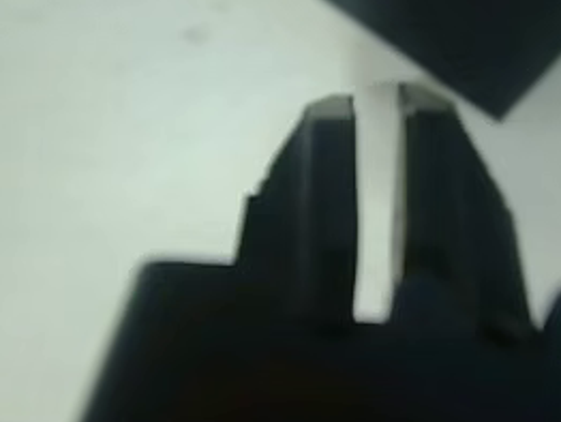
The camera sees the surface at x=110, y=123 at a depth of 0.132 meters.
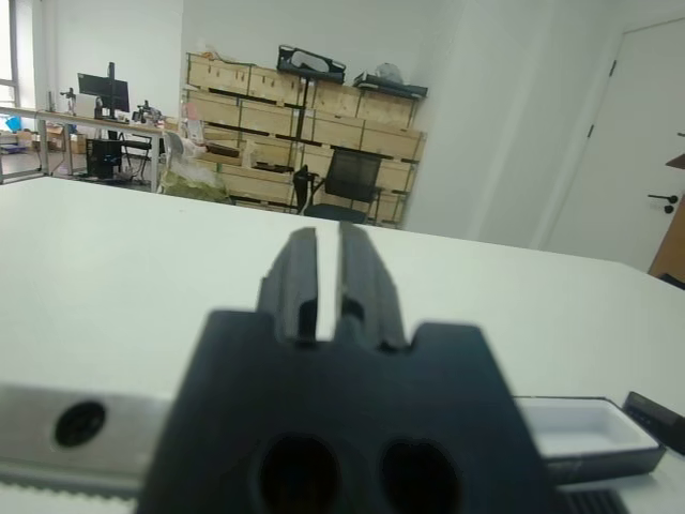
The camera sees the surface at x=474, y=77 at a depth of 2.292 meters.
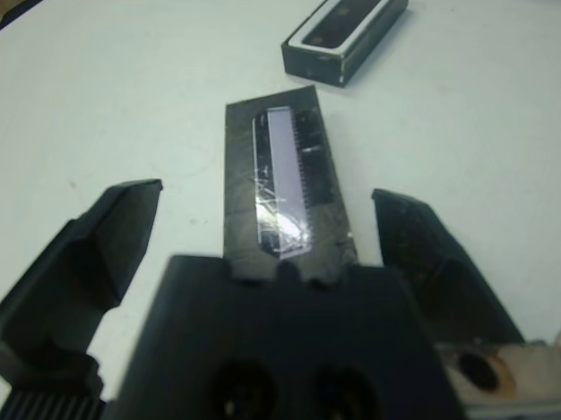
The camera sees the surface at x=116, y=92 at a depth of 0.224 meters.
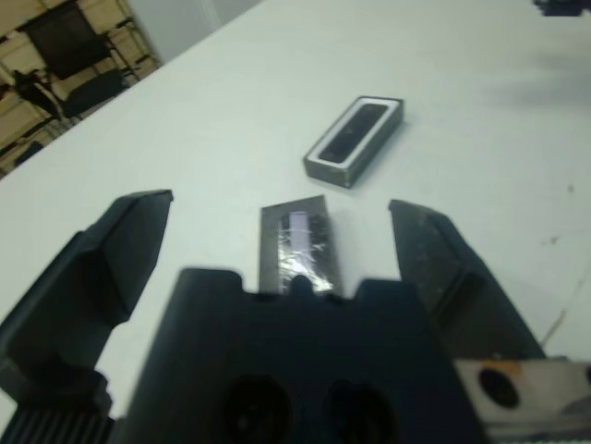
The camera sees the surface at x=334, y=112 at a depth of 0.315 meters.
